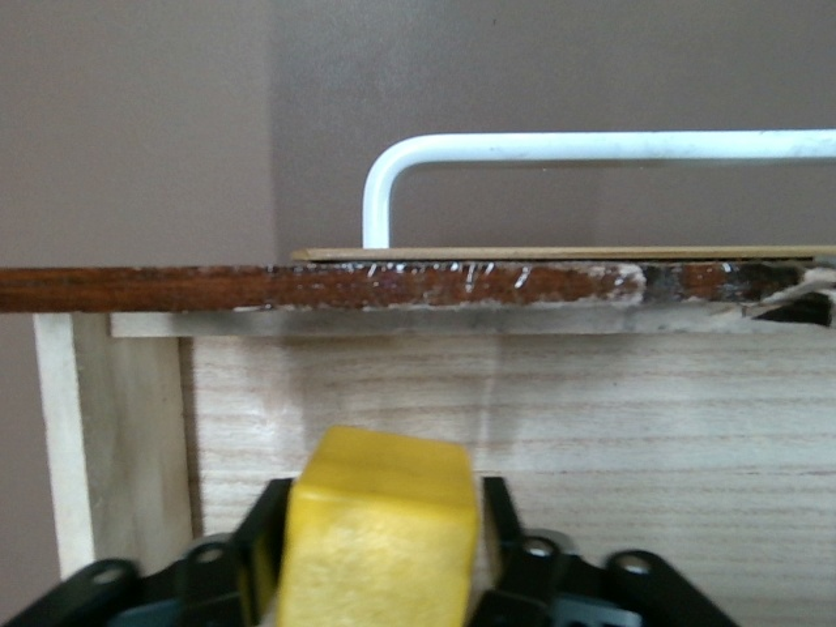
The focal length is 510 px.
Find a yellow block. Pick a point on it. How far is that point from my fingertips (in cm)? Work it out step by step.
Where the fingertips would meet: pixel (387, 499), depth ~ 16.4 cm
Yellow block: pixel (379, 536), depth ~ 12.5 cm
Ahead = object depth - fingertip depth = 12.5 - 16.4 = -3.9 cm
Right of the fingertips ~ 0.0 cm
Down from the fingertips ~ -0.5 cm
Distance = sqrt(ahead**2 + right**2 + down**2) = sqrt((-3.9)**2 + 0.0**2 + (-0.5)**2) = 3.9 cm
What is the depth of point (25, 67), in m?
0.255
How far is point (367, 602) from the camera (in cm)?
12.6
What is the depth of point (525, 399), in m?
0.172
